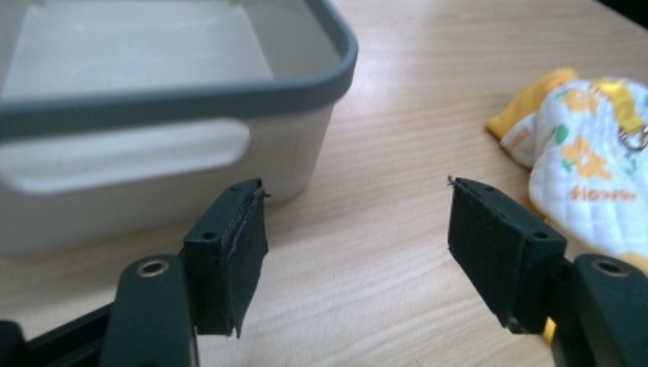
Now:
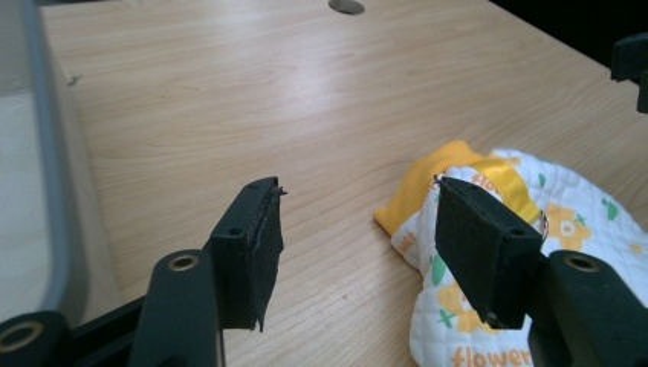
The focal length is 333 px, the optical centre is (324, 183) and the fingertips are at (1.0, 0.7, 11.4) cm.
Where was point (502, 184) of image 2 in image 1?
[611, 97]
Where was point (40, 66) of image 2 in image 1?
out of view
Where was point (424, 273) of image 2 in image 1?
[543, 145]
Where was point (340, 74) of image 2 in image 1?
[447, 28]
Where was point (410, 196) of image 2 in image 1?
[524, 104]
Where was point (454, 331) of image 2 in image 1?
[574, 175]
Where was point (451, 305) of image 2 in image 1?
[572, 156]
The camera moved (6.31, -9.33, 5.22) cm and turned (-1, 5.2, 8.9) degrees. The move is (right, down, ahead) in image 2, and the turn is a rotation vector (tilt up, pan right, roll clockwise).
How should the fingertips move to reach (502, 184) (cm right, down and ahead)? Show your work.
Same point in image 1: (611, 97)
Lens distortion: small
Corrected for the turn = (611, 97) rotated by (1, -5.2, -8.9) degrees = (548, 58)
Disparity in y = 58 - 184 = -126 px
Pixels from centre = 58 - 183 = -125 px
Depth = (focal length * move down - pixels from centre * move ahead) / disparity = (333 * (-9.33) - (-125) * 5.22) / (-126) = (-3106.89 - (-652.5)) / (-126) = -2454.39 / (-126) = 19.5 cm
Right of the camera = (x - centre x) * depth / focal length = (502 - 324) * 19.5 / 333 = 10.4 cm
Down from the camera = (y - centre y) * depth / focal length = (184 - 183) * 19.5 / 333 = 0.1 cm
Offset = (right, down, depth) - fingertips = (10.4, 0.1, 19.5) - (1.0, 0.7, 11.4) = (9.4, -0.6, 8.1) cm
Is that point where the fingertips would close? no
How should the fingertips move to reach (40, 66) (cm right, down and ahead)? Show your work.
Same point in image 1: out of view, so can't triangulate
Depth ≈ 14.6 cm
Right of the camera ≈ -12.6 cm
Down from the camera ≈ -5.2 cm
Offset = (right, down, depth) - fingertips = (-12.6, -5.2, 14.6) - (1.0, 0.7, 11.4) = (-13.6, -5.9, 3.2) cm
Is that point where the fingertips would close? no
